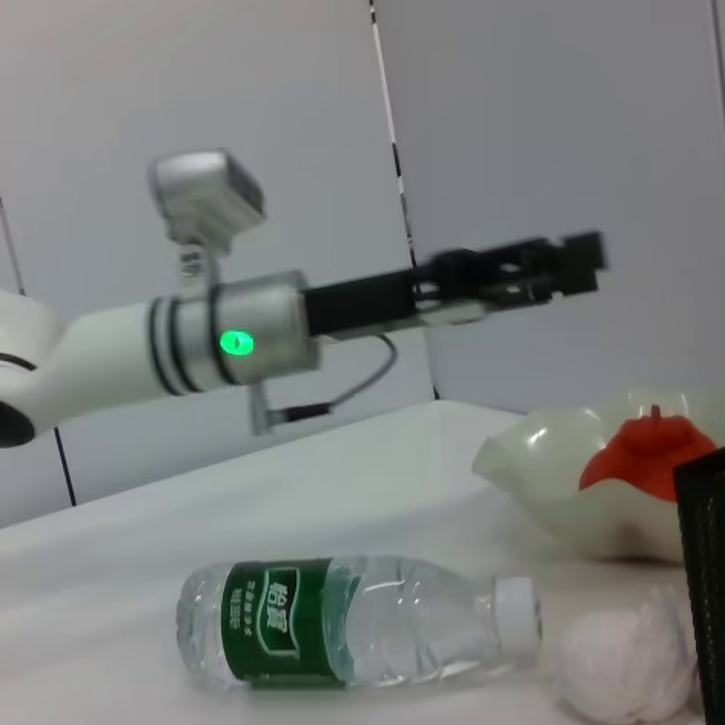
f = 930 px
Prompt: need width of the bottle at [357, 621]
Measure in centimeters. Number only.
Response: 5.9

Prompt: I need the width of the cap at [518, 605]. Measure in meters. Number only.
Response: 0.020

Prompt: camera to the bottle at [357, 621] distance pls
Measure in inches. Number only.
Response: 17.2

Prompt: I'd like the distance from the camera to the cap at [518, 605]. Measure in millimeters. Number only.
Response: 425

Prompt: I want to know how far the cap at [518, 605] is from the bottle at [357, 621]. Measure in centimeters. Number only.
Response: 7.4

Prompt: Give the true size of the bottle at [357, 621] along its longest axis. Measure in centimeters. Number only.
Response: 17.6

